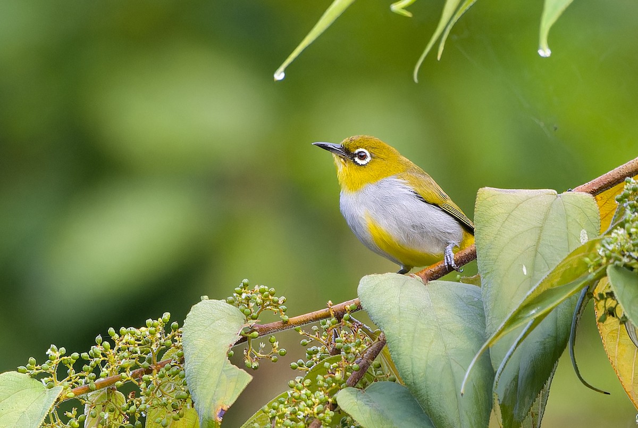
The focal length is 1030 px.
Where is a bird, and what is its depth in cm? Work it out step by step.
Position in the image: (396, 204)
Edge pixels: (318, 141), (459, 269)
Size in pixels = sqrt((459 - 318)^2 + (269 - 141)^2) = 190 px
Real size: about 7.6 cm
Depth = focal length * real size / size in pixels = 1030 * 7.6 / 190 = 41.2 cm
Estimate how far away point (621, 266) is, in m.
0.210
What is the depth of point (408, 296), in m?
0.232
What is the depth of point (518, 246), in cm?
22.9
